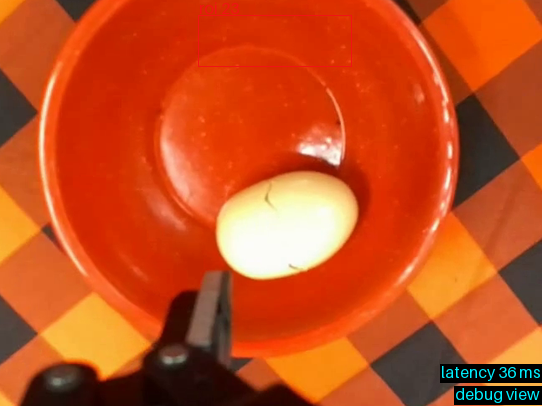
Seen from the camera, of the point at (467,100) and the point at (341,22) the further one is the point at (467,100).
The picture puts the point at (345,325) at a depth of 25.6 centimeters.
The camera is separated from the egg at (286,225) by 26.1 centimeters.
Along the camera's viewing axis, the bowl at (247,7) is 25.8 centimeters out.
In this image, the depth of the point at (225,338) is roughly 13.8 centimeters.
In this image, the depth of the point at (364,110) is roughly 27.5 centimeters.
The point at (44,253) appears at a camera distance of 31.1 centimeters.
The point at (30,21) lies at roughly 28.3 centimeters from the camera.
